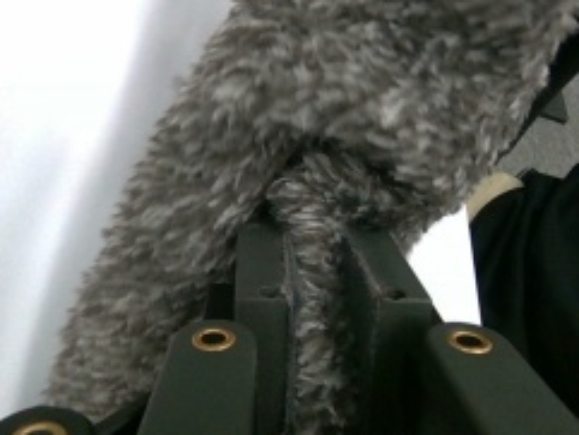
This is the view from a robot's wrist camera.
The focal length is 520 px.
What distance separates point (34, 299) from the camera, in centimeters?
About 17.1 cm.
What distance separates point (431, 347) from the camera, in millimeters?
About 71 mm.
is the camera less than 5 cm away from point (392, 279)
Nope.
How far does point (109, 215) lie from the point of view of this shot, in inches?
About 7.6 in.
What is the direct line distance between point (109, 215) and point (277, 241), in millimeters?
About 115 mm.
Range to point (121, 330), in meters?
About 0.109 m.
